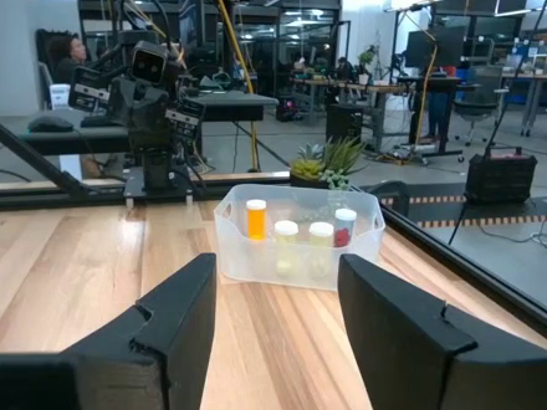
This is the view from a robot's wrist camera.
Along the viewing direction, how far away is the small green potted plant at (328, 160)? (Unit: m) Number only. 0.74
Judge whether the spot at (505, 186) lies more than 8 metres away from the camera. no
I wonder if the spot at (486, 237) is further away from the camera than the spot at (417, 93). no
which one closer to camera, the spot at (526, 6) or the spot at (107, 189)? spot at (107, 189)
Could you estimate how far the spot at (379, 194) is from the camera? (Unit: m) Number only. 0.74
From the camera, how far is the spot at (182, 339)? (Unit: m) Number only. 0.07
